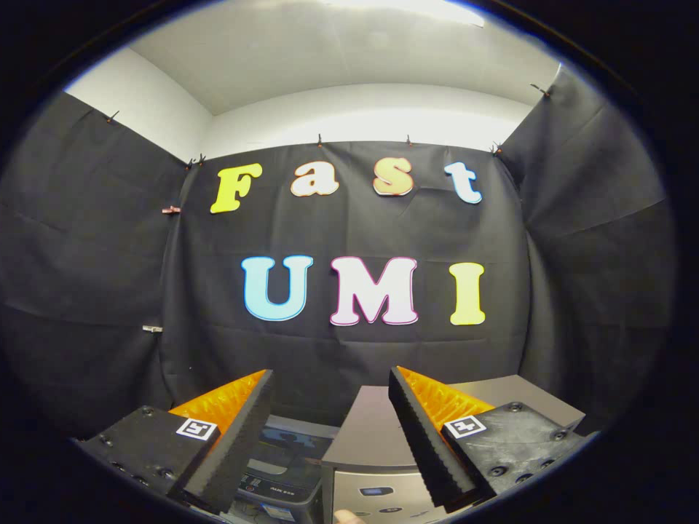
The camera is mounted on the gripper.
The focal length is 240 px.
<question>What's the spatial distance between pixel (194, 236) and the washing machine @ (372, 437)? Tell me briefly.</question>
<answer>Estimated: 1.213 m.</answer>
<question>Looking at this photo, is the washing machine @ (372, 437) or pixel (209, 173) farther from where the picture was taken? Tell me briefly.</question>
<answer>Pixel (209, 173), by depth.</answer>
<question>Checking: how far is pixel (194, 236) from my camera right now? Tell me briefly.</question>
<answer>Maybe 1.023 m.</answer>
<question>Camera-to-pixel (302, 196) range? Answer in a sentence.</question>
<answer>Its depth is about 1.094 m.</answer>
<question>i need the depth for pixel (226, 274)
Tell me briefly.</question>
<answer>0.969 m from the camera.</answer>
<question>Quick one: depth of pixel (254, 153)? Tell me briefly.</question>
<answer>Depth: 1.210 m.</answer>
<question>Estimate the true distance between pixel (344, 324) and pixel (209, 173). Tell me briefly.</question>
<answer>Around 1.250 m, point to point.</answer>
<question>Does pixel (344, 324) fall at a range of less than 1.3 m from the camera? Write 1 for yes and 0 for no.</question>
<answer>1</answer>
